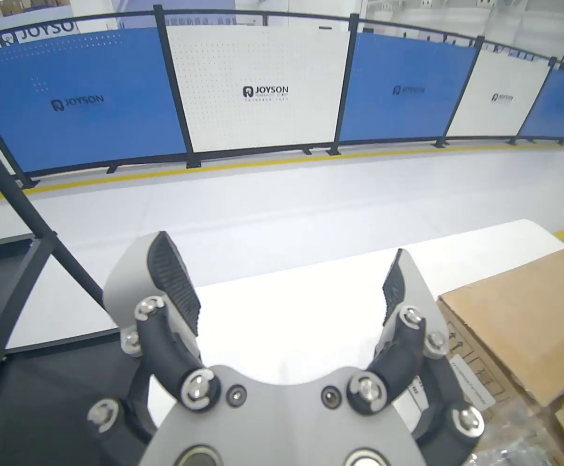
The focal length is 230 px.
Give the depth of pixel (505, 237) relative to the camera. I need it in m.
0.543
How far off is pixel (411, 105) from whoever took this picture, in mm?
2304
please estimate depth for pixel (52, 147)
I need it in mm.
1784
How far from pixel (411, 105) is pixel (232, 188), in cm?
204.9
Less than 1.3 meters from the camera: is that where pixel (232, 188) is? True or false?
false
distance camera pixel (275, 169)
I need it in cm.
216.7
